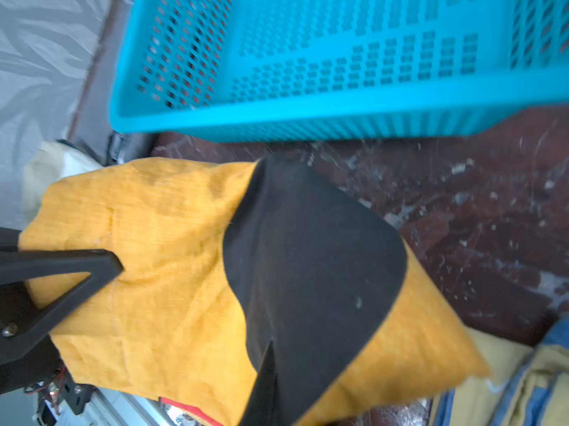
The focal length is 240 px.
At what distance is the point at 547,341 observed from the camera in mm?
143

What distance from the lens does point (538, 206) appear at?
0.524 ft

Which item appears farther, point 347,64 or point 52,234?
point 347,64

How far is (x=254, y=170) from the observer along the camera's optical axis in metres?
0.150

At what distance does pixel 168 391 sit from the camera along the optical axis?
0.184 meters

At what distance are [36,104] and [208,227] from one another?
660mm

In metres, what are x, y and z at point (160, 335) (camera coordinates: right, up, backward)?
(-0.091, -0.084, -0.177)

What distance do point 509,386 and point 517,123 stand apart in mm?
169

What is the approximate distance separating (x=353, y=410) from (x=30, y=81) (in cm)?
78.6

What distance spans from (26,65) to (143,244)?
2.120ft

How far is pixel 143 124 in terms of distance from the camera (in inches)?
8.16

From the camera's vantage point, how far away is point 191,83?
290 mm

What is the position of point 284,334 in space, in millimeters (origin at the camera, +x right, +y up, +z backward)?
(0, -39, -81)

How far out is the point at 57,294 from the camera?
16.0 cm

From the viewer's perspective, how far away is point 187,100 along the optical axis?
0.942ft

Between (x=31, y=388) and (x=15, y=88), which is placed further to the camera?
(x=15, y=88)

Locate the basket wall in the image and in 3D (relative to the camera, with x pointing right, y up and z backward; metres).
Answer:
(324, 114), at (0.021, 0.049, -0.127)
